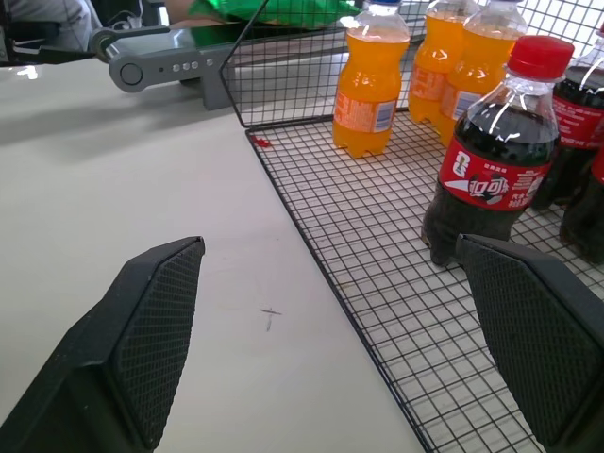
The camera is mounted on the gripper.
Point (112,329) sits 2.3 in from the camera.
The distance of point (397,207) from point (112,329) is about 12.2 in.
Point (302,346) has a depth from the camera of 9.1 in.
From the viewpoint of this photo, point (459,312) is 10.2 in away.
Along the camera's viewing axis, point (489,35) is 13.7 in out.
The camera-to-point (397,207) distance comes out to 13.5 in.
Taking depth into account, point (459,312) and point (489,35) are 10.4 in apart.
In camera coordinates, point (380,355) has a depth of 9.1 in.
